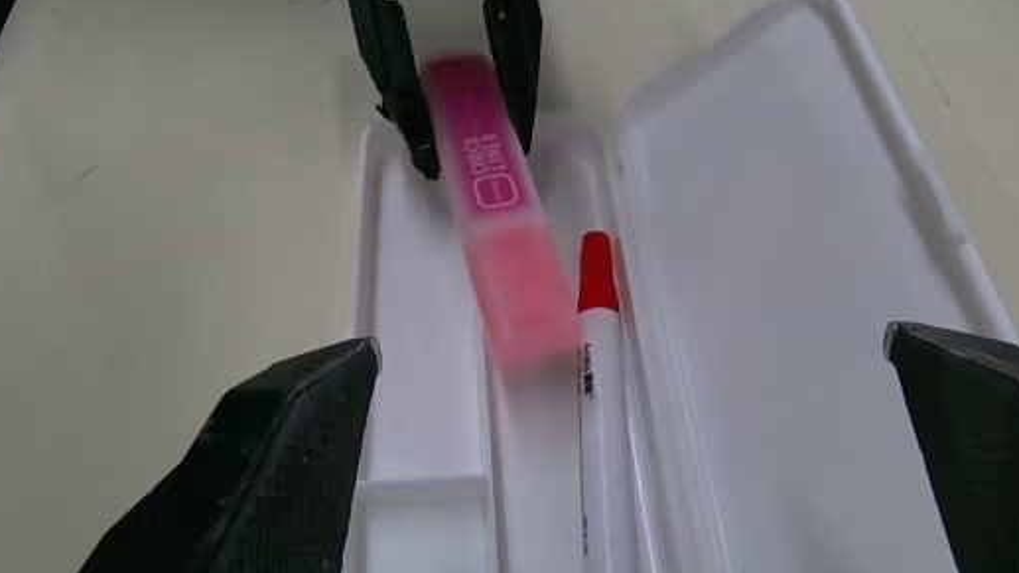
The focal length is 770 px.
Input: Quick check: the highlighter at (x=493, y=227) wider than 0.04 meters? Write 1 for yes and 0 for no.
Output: 0
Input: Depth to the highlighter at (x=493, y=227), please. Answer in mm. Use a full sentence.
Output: From the lens, the highlighter at (x=493, y=227) is about 230 millimeters away.
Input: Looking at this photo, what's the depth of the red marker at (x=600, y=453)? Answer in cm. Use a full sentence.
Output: Along the camera's viewing axis, the red marker at (x=600, y=453) is 21.9 centimeters out.
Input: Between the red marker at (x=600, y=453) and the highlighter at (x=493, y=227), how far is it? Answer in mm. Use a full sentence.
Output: A string stretched from the highlighter at (x=493, y=227) to the red marker at (x=600, y=453) would measure 73 millimeters.
